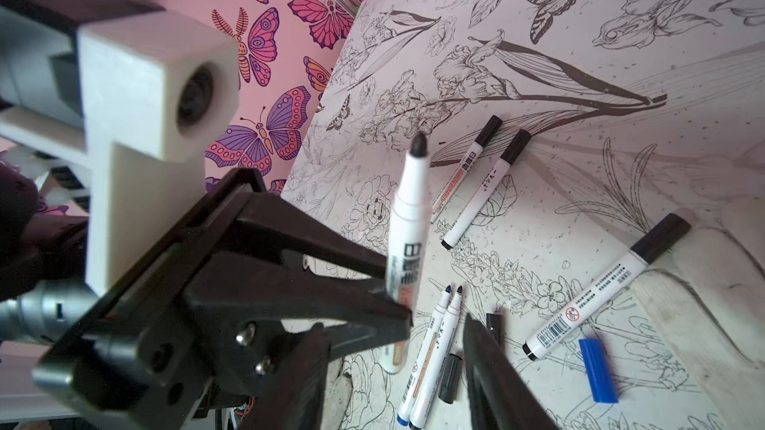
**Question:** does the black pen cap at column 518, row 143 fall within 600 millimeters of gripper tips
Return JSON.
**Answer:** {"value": true}

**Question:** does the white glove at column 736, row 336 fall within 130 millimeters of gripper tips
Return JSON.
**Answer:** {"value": false}

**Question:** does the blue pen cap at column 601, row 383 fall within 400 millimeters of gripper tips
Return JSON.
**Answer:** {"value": true}

